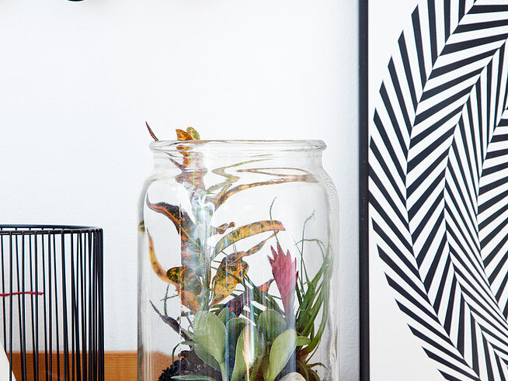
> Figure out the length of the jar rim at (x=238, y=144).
It comes to about 16.7 centimetres.
